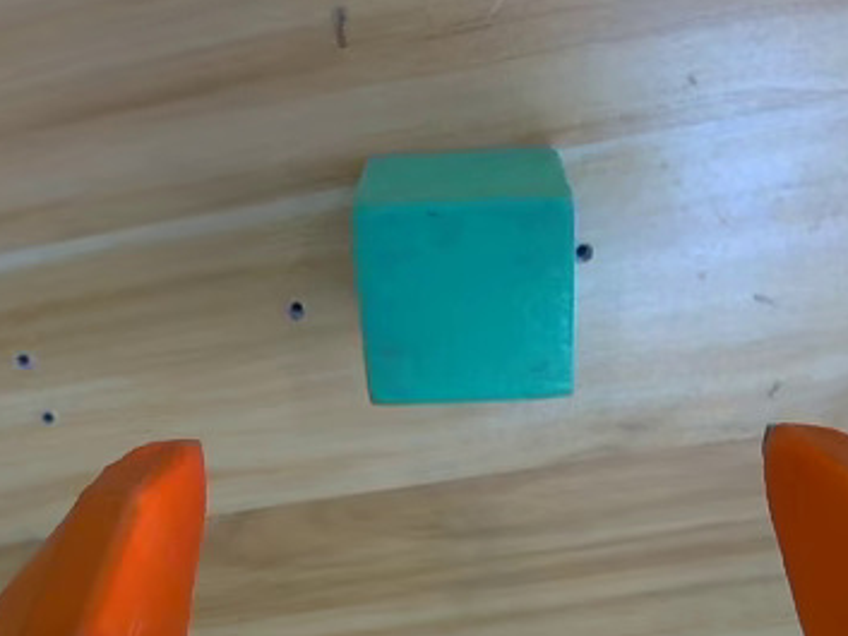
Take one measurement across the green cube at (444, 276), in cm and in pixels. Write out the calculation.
Real size ≈ 3.9 cm
Endpoints: (356, 276), (572, 276)
Apparent size = 572 − 356 = 216 px
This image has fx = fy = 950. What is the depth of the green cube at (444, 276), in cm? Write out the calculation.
Distance from the camera = focal length × real size / apparent size = 950 × 3.9 / 216 = 17.2 cm
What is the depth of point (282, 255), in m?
0.215
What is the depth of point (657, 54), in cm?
19.2
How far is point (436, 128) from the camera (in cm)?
20.1
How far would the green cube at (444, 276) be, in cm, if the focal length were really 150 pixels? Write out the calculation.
Distance from the camera = focal length × real size / apparent size = 150 × 3.9 / 216 = 2.7 cm
